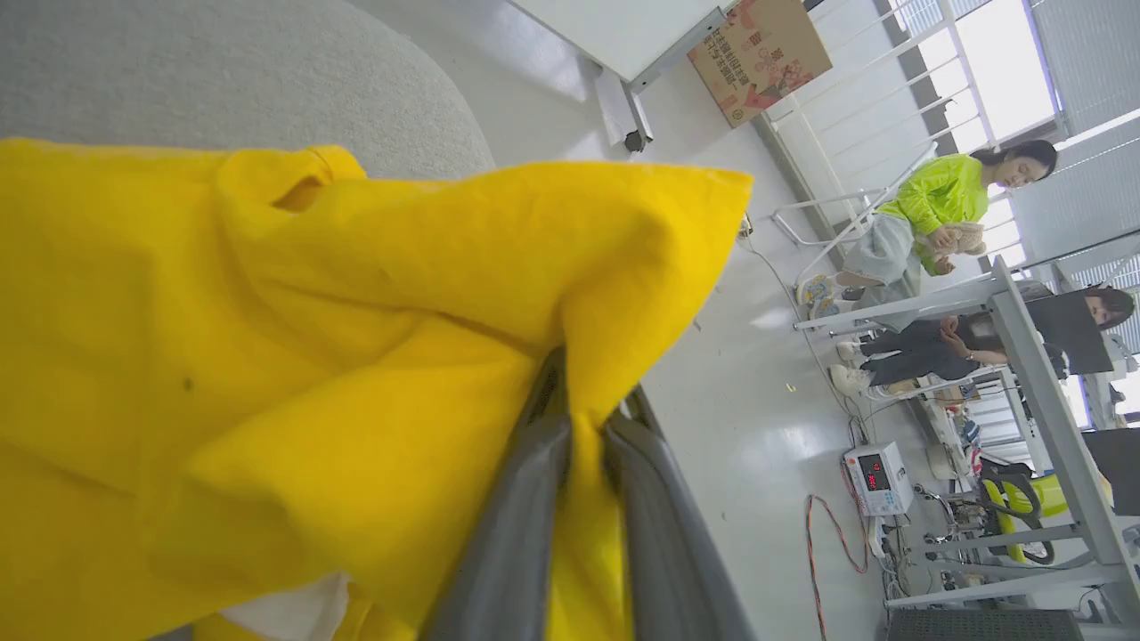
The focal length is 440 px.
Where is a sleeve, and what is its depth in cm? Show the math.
Location: (936, 174)
Opposite edges: (913, 227), (936, 159)
Apparent size = √((936 − 913)² + (227 − 159)²) = 72 px
Real size ≈ 31.2 cm
Depth = focal length × real size / apparent size = 440 × 31.2 / 72 = 190.7 cm
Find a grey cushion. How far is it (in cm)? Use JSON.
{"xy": [207, 74], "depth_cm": 16.4}
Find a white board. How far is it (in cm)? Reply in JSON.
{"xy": [623, 32], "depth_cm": 105.8}
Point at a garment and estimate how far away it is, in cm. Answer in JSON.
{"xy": [287, 321], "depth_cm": 11.3}
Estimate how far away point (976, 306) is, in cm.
193.4
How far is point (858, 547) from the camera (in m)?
1.699
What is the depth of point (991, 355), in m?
1.892
